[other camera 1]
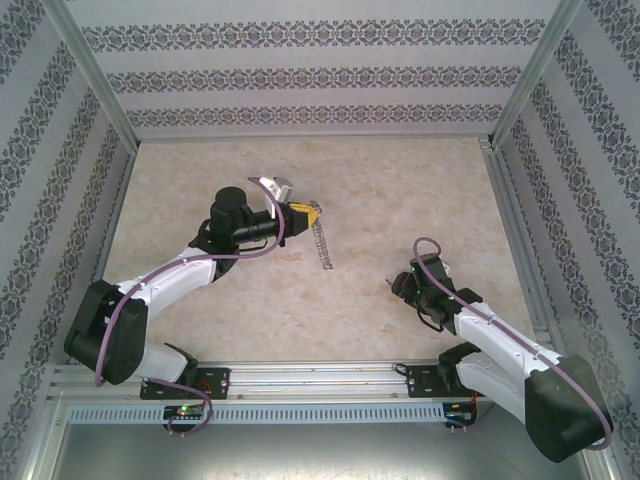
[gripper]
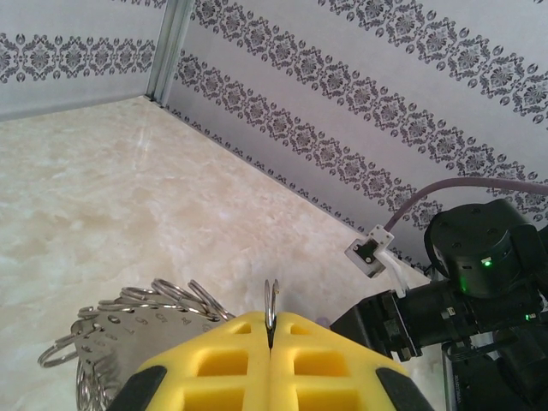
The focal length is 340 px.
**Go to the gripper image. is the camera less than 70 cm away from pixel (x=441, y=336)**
yes

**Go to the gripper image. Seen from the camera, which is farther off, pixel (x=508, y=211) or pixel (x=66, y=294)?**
pixel (x=66, y=294)

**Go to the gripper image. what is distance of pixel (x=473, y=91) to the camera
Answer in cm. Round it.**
57 cm

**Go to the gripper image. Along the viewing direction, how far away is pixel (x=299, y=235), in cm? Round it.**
56 cm

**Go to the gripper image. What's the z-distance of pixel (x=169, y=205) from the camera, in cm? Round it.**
48 cm

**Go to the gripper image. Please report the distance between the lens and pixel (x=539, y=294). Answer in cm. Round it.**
28 cm

